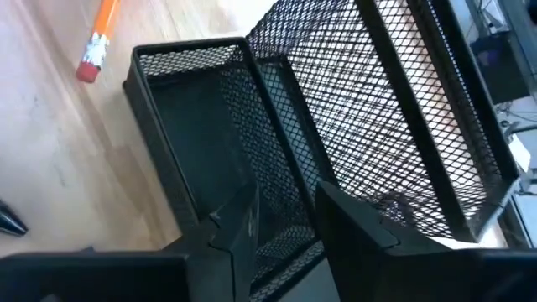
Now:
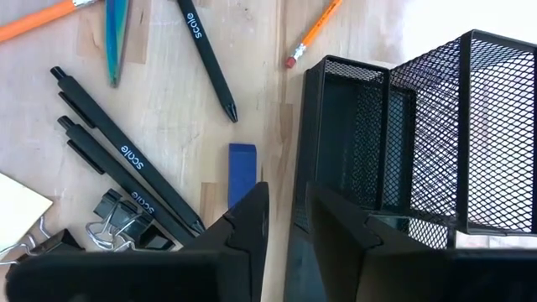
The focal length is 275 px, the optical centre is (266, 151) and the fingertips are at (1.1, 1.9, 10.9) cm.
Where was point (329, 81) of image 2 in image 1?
[172, 85]
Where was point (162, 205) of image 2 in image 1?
out of view
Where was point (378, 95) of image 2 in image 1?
[246, 78]
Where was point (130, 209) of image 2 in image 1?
out of view
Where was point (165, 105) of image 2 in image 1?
out of view
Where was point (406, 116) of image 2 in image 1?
[290, 92]
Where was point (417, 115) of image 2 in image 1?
[301, 84]
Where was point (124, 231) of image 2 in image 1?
out of view
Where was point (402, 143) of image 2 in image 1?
[301, 125]
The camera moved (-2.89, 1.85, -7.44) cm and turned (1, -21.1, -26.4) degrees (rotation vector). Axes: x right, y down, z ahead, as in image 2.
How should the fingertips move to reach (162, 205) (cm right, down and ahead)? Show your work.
Same point in image 1: out of view, so can't triangulate
Depth: about 18.1 cm
Right of the camera = (x - centre x) * depth / focal length = (162 - 266) * 18.1 / 275 = -6.8 cm
Down from the camera = (y - centre y) * depth / focal length = (205 - 151) * 18.1 / 275 = 3.6 cm
From the fingertips = (right, down, depth) - fingertips = (-6.8, 3.6, 18.1) - (1.1, 1.9, 10.9) = (-7.9, 1.7, 7.2) cm
If I closed now, would that point be between the fingertips? no
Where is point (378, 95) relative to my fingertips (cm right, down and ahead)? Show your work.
Same point in image 1: (246, 78)
Lens distortion: small
Without the rotation = (246, 78) rotated by (-1, 21.1, 26.4) degrees = (383, 101)
Shift in y = 101 - 95 = 6 px, too small to triangulate
Depth: about 20.6 cm
Right of the camera: about 8.5 cm
Down from the camera: about -4.3 cm
From the fingertips = (right, down, depth) - fingertips = (8.5, -4.3, 20.6) - (1.1, 1.9, 10.9) = (7.4, -6.2, 9.7) cm
If I closed now, would that point be between the fingertips? no
